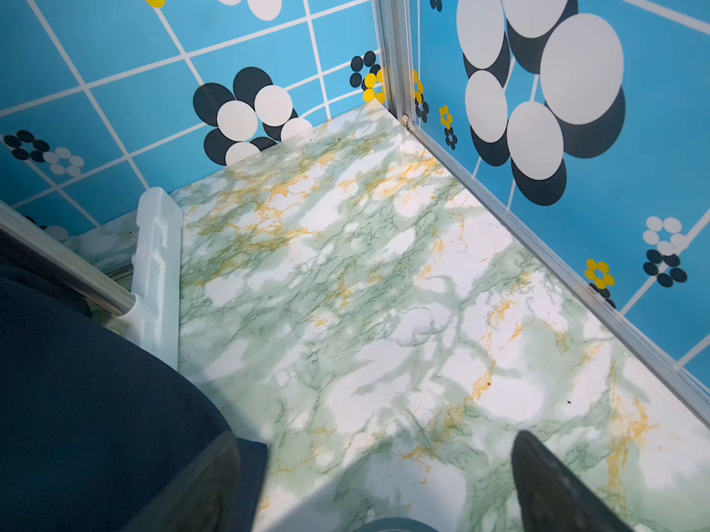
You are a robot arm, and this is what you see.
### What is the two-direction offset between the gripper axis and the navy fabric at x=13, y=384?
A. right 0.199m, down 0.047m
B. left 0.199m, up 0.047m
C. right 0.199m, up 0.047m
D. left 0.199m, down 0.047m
D

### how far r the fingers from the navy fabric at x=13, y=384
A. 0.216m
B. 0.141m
A

